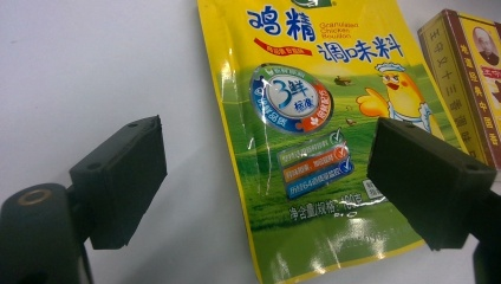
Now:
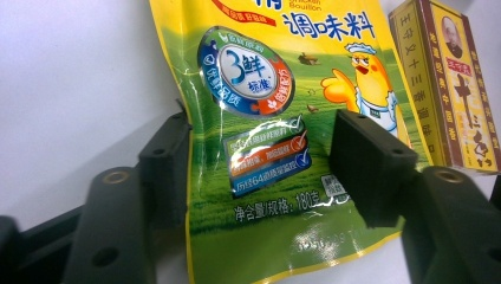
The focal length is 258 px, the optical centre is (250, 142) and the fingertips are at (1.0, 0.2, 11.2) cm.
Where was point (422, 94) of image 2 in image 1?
[458, 102]
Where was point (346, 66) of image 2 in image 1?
[378, 84]
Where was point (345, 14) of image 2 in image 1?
[373, 38]
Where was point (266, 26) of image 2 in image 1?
[304, 56]
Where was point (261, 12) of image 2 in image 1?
[299, 45]
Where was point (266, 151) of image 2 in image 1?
[313, 161]
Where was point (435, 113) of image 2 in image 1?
[473, 119]
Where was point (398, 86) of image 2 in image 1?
[431, 98]
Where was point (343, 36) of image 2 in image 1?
[372, 57]
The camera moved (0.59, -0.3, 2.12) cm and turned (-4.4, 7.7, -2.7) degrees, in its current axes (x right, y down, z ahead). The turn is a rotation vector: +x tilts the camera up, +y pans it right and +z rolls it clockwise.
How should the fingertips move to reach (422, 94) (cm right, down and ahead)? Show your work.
In image 1: (458, 102)
Lens distortion: small
Corrected for the turn = (458, 102) rotated by (4.4, -7.7, 2.7) degrees = (410, 94)
Shift in x = 410 - 422 = -12 px
Pixels from centre = 410 - 250 = 160 px
Depth = (focal length * move right - pixels from centre * move ahead) / shift = (258 * 0.59 - 160 * 2.12) / (-12) = (152.22 - 339.2) / (-12) = -186.98 / (-12) = 15.6 cm
Right of the camera = (x - centre x) * depth / focal length = (422 - 250) * 15.6 / 258 = 10.4 cm
Down from the camera = (y - centre y) * depth / focal length = (94 - 142) * 15.6 / 258 = -2.9 cm
From the fingertips = (right, down, depth) - fingertips = (10.4, -2.9, 15.6) - (1.0, 0.2, 11.2) = (9.4, -3.1, 4.4) cm
Would closing now pinch that exact spot? no
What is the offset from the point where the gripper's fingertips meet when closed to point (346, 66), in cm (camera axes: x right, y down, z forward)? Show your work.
In image 1: (378, 84)
Lens distortion: small
Corrected for the turn = (378, 84) rotated by (4.4, -7.7, 2.7) degrees = (342, 72)
Shift in y = 72 - 66 = 6 px, too small to triangulate
Depth by eye ~ 13.1 cm
Right of the camera = (x - centre x) * depth / focal length = (346 - 250) * 13.1 / 258 = 4.9 cm
Down from the camera = (y - centre y) * depth / focal length = (66 - 142) * 13.1 / 258 = -3.9 cm
From the fingertips = (right, down, depth) - fingertips = (4.9, -3.9, 13.1) - (1.0, 0.2, 11.2) = (3.9, -4.1, 1.9) cm
Would closing now pinch that exact spot? no
